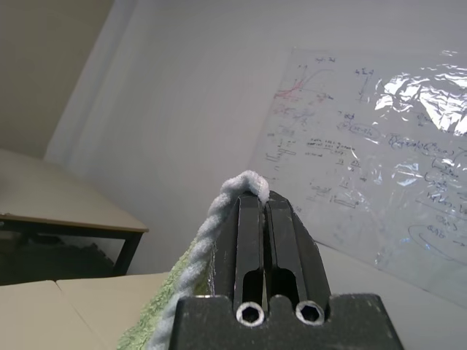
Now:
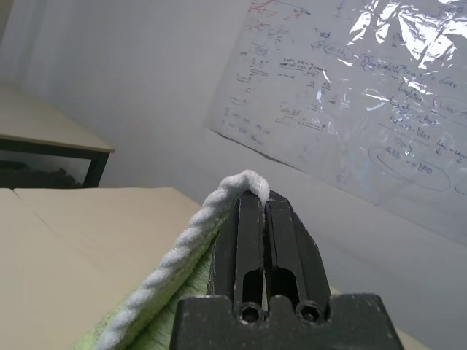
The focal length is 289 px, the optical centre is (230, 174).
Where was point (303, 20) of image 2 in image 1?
[327, 104]
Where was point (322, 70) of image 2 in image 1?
[350, 148]
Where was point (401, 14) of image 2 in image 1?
[423, 96]
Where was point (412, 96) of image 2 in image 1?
[448, 173]
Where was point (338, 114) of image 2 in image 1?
[370, 191]
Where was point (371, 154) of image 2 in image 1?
[411, 233]
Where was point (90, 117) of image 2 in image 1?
[125, 194]
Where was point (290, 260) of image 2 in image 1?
on the gripper
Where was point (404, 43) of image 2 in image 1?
[430, 122]
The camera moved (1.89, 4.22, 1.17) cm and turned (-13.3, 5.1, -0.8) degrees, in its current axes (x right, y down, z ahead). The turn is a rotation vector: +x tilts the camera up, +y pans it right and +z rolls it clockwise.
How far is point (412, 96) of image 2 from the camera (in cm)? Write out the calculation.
In image 1: (448, 173)
Lens distortion: small
Corrected for the turn = (448, 173) rotated by (13.3, -5.1, 0.8) degrees = (415, 110)
Disparity in y = 110 - 96 = 14 px
Pixels from centre = 110 - 174 = -64 px
Depth = (focal length · move down - pixels from centre · move ahead) / disparity = (289 · 4.22 - (-64) · 1.17) / 14 = (1219.58 - (-74.88)) / 14 = 1294.46 / 14 = 92.5 cm
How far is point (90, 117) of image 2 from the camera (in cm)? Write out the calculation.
In image 1: (125, 194)
Lens distortion: small
Corrected for the turn = (125, 194) rotated by (13.3, -5.1, 0.8) degrees = (93, 124)
Disparity in y = 124 - 117 = 7 px, too small to triangulate
Depth by eye ≈ 150.2 cm
